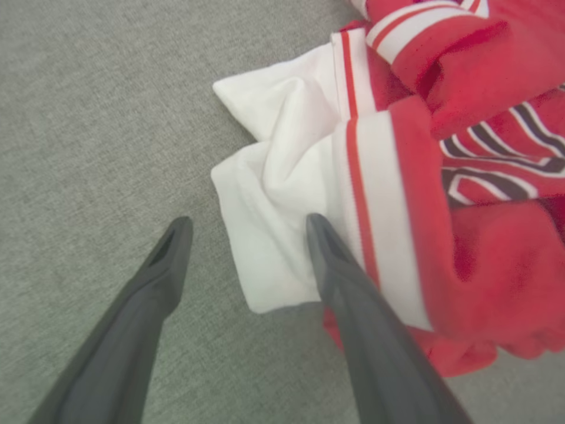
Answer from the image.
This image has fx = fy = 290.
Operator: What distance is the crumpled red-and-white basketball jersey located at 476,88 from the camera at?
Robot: around 4.1 inches
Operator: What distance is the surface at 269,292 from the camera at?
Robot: around 4.3 inches
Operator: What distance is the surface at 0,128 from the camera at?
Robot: around 4.8 inches
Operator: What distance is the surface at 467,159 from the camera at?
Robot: around 4.6 inches
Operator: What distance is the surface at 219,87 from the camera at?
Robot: around 5.1 inches
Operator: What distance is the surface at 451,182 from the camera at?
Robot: around 4.2 inches
